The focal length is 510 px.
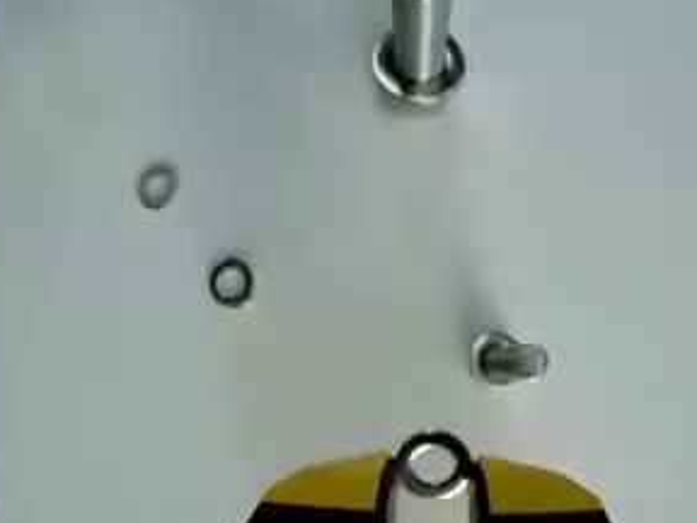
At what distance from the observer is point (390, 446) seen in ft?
0.576

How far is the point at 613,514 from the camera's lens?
0.159 metres

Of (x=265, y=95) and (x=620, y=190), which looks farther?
(x=265, y=95)

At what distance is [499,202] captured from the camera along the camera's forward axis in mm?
188

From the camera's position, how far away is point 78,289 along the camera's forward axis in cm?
20.2

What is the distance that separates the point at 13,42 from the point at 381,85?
22.9 centimetres

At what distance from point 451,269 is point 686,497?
5.28 inches

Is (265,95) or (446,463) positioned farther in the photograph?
(265,95)

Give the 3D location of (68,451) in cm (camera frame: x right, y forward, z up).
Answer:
(-12.3, 18.9, -8.2)

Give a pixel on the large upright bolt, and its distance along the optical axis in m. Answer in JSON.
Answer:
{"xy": [417, 32], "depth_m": 0.155}

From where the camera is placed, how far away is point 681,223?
0.177 m

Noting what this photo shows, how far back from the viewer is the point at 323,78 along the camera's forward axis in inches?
8.18

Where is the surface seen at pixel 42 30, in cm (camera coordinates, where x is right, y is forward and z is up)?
(-18.3, 23.9, 12.9)

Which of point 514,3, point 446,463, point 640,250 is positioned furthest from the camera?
point 514,3

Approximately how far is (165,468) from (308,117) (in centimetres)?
15.3

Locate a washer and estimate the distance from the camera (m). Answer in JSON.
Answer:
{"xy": [434, 468], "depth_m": 0.128}

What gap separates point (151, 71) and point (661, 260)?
0.240m

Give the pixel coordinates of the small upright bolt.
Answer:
(511, 354)

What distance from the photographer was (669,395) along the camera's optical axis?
0.541 ft

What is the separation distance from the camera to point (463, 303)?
7.18 inches
